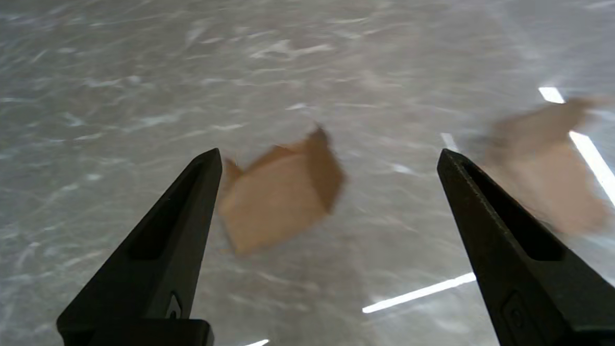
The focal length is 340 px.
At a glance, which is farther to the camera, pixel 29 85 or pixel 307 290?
pixel 29 85

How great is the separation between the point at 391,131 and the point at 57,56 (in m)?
0.345

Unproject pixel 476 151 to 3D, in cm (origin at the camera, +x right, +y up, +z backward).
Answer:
(15.0, 1.9, -30.1)

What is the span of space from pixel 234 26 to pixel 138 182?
191mm

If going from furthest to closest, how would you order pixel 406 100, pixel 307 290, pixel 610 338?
pixel 406 100 > pixel 307 290 > pixel 610 338

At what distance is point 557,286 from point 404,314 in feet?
0.653

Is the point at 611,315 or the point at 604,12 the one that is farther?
the point at 604,12

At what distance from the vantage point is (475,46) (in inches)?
13.87

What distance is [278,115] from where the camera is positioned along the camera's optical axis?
0.317 m

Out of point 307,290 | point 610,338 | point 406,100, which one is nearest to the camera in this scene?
point 610,338

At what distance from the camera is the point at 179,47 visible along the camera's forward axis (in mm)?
348

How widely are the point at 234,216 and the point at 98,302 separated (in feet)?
0.698

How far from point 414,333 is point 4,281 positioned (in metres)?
0.312

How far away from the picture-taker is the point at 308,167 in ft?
0.974

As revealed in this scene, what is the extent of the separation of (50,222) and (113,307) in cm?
27.2

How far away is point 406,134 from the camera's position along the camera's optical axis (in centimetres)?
31.0

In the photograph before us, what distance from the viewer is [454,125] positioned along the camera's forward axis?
313mm

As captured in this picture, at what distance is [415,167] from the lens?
0.975 feet

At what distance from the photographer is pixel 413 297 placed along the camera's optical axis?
25.6 cm

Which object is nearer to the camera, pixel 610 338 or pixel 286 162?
pixel 610 338

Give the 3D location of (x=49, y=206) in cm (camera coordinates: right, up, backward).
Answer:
(-21.7, -2.8, -27.9)

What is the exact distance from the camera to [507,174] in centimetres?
29.2

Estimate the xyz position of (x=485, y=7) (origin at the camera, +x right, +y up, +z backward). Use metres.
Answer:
(0.197, 0.183, -0.374)
